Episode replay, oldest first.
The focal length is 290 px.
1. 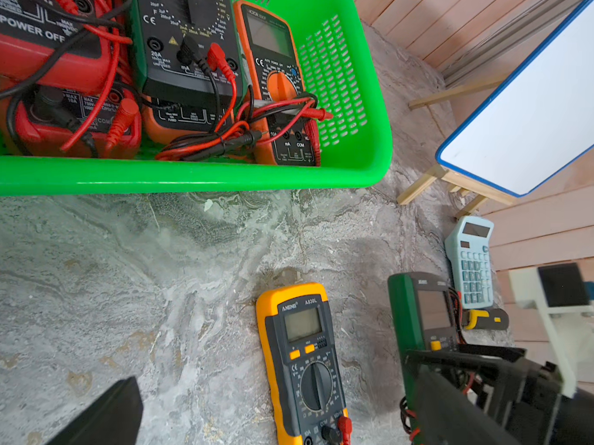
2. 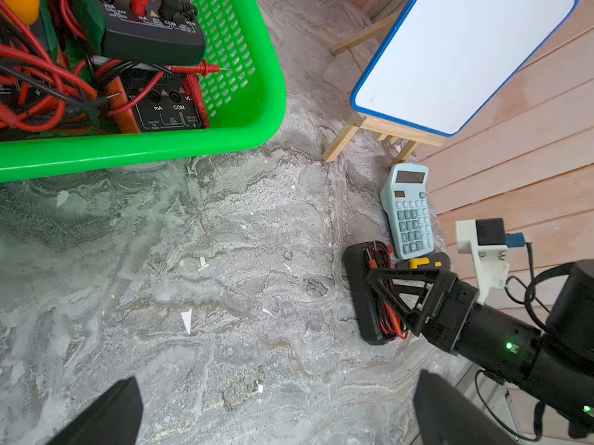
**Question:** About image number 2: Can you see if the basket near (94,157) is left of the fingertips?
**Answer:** Yes.

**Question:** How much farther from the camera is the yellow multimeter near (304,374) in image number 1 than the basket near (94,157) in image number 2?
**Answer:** 10.1 centimeters.

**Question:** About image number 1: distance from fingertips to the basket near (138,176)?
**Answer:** 11.4 centimeters.

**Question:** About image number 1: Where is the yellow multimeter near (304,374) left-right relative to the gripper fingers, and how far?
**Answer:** Right: 2.2 centimeters.

